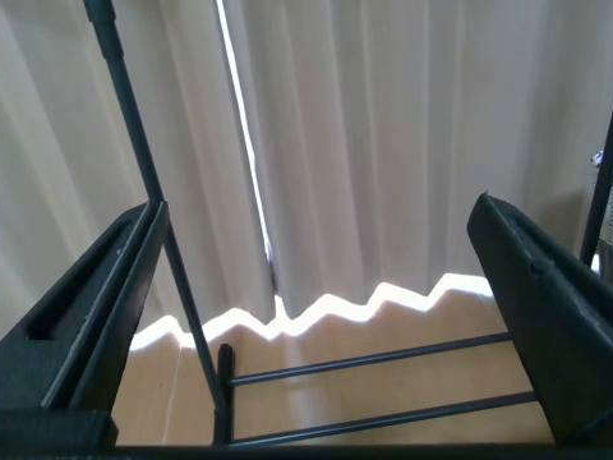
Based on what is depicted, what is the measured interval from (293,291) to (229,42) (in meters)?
0.610

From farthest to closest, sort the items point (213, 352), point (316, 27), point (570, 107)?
point (213, 352) → point (570, 107) → point (316, 27)

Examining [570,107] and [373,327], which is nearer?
[570,107]

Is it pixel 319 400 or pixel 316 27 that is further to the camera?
pixel 319 400

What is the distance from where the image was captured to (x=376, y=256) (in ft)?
3.515

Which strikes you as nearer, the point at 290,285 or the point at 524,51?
the point at 524,51

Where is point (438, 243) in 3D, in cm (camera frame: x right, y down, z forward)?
(32.3, 3.3, 105.5)

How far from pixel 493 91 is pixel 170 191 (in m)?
0.720

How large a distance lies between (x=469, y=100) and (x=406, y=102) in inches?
5.38

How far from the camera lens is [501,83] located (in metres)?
0.868

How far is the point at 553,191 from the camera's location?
1.016 metres

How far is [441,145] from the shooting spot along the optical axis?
91.8cm

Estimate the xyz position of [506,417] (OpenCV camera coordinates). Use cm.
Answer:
(39.3, 37.1, 84.3)

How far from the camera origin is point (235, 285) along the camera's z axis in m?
1.098

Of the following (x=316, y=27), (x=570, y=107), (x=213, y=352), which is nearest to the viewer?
(x=316, y=27)

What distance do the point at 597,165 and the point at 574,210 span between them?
0.900 feet

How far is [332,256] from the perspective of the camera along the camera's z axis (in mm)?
1057

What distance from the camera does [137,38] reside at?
2.502 feet

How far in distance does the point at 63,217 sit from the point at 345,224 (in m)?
0.655

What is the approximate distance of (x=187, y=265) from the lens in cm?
101.9

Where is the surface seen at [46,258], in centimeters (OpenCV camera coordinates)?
(-63.3, 7.0, 97.3)

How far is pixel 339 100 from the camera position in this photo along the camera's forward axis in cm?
83.8

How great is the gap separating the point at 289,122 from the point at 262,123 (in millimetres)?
59
